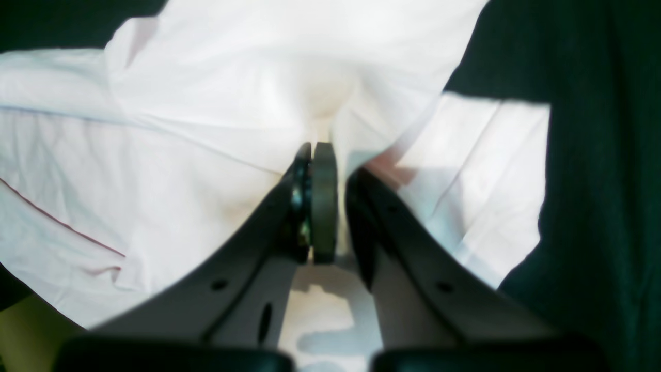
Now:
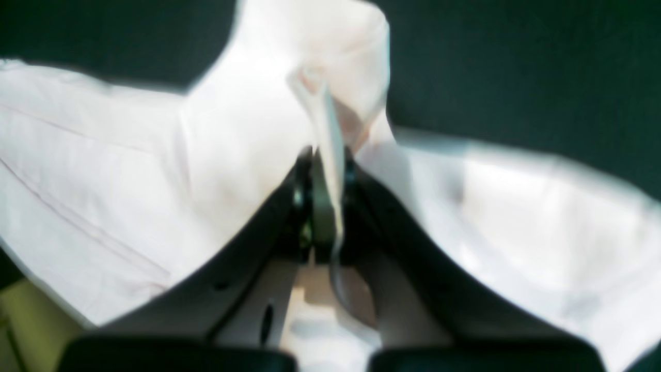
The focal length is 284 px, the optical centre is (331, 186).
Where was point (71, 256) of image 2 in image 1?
[43, 250]
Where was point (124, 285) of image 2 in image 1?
[91, 272]
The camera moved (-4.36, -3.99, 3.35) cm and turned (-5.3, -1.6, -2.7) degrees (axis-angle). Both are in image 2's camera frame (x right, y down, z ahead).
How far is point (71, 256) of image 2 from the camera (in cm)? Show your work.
Same point in image 1: (43, 250)
Lens distortion: small
Without the rotation = (43, 250) rotated by (5.3, 1.6, 2.7) degrees = (60, 209)
Disparity in y = 209 − 256 = -47 px
Pixels from centre = 209 − 186 = 23 px
Depth = (focal length × move down − pixels from centre × move ahead) ÷ disparity = (284 × (-3.99) − 23 × 3.35) ÷ (-47) = (-1133.16 − 77.05) ÷ (-47) = -1210.21 ÷ (-47) = 25.7 cm
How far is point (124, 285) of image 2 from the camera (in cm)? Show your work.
Same point in image 1: (91, 272)
Lens distortion: small
Without the rotation = (91, 272) rotated by (5.3, 1.6, 2.7) degrees = (106, 232)
Disparity in y = 232 − 285 = -53 px
Pixels from centre = 232 − 186 = 46 px
Depth = (focal length × move down − pixels from centre × move ahead) ÷ disparity = (284 × (-3.99) − 46 × 3.35) ÷ (-53) = (-1133.16 − 154.1) ÷ (-53) = -1287.26 ÷ (-53) = 24.3 cm
